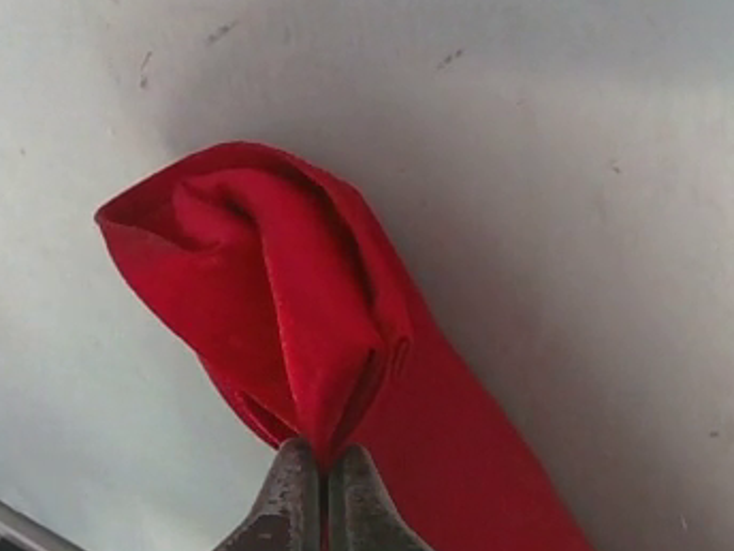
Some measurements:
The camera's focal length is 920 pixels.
Input: Need depth of the spot at (493, 464) from the camera. (Unit: mm)
Output: 206 millimetres
Input: Please determine how far apart the spot at (45, 18) and the spot at (671, 58) are. (Unit: mm)
Output: 165 millimetres
Input: If you stretched a string from the spot at (493, 464) straight to the spot at (357, 235), how long would it be, in mm?
Output: 72 millimetres
